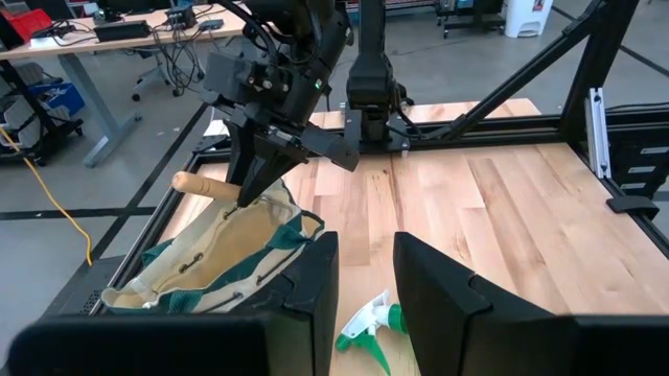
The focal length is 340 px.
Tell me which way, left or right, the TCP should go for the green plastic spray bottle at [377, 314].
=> Right.
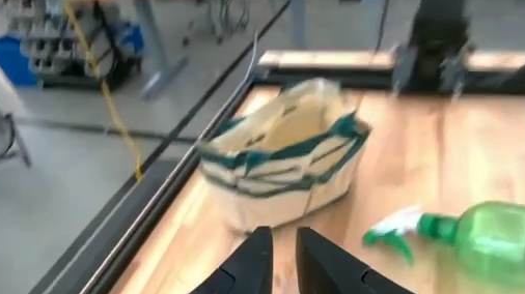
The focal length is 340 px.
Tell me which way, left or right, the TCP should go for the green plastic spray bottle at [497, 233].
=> Right.
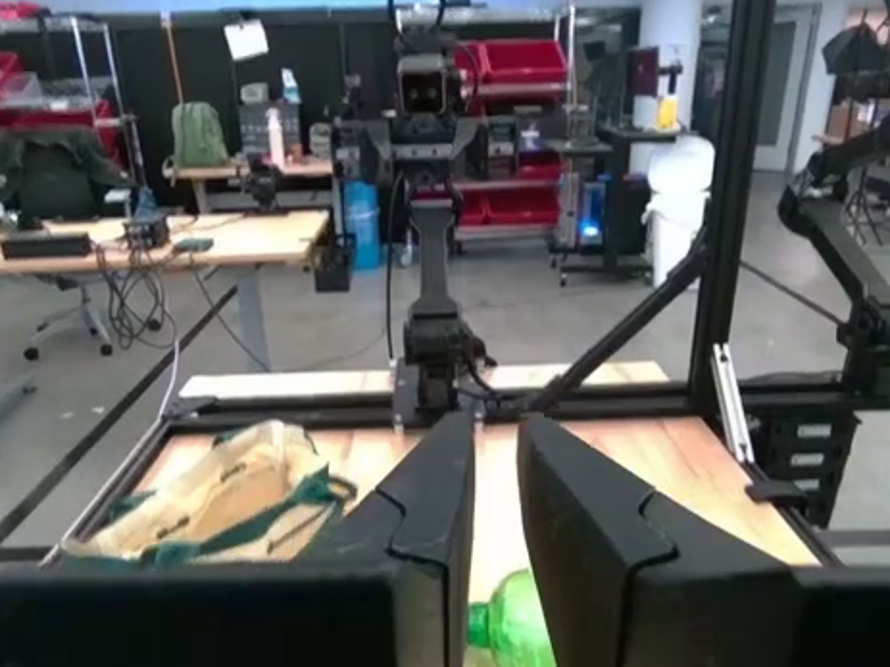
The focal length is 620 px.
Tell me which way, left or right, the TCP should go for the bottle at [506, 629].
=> Right.
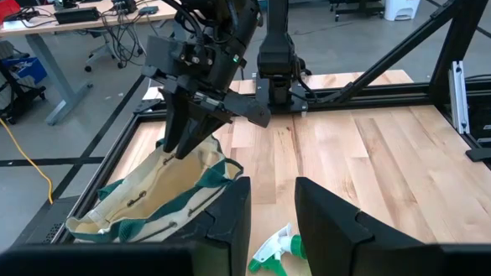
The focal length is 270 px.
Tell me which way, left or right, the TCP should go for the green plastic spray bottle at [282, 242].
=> Right.
